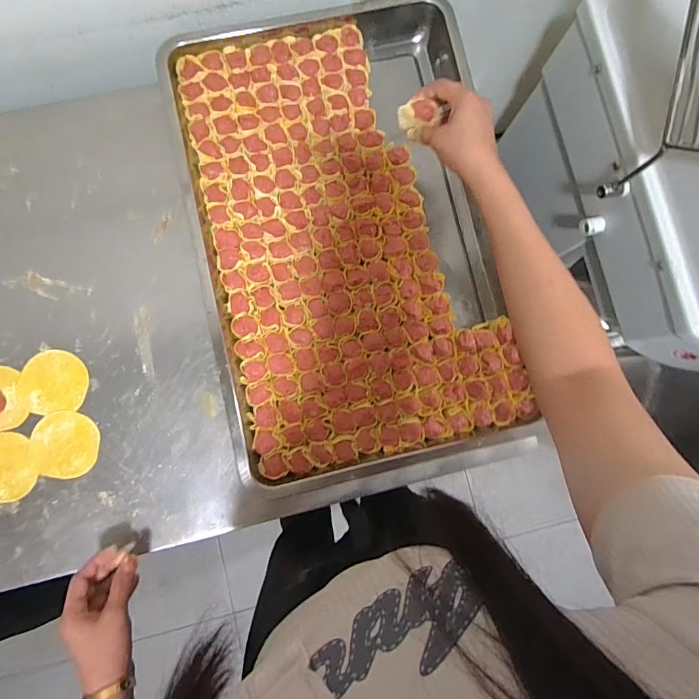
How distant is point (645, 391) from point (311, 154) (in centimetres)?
99.6

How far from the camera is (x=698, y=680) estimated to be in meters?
0.161

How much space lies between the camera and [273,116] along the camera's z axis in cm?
53.2

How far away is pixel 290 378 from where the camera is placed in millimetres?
512

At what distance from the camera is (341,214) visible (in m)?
0.528

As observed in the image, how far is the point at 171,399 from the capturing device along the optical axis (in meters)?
0.534

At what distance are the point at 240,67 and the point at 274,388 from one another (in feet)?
1.357

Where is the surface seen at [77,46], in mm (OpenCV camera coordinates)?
(-353, -393, 536)

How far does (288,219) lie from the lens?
0.526 metres

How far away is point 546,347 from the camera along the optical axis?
0.370m

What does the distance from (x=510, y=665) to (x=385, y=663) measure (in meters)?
0.061

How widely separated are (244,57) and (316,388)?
0.436m

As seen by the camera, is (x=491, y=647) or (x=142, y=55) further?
(x=142, y=55)

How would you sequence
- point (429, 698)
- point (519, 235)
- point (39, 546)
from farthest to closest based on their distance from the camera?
1. point (39, 546)
2. point (519, 235)
3. point (429, 698)

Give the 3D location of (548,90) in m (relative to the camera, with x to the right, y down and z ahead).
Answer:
(0.302, -0.394, 0.624)

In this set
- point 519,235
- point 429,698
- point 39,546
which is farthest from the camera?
point 39,546

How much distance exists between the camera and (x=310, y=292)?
520mm

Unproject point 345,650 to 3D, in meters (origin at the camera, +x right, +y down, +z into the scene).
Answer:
(-0.002, 0.161, 0.229)

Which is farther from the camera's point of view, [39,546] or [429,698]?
[39,546]

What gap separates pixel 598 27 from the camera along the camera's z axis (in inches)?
19.93

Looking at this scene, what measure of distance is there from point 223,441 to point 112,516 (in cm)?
15.9

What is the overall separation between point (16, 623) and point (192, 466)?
26.28 inches
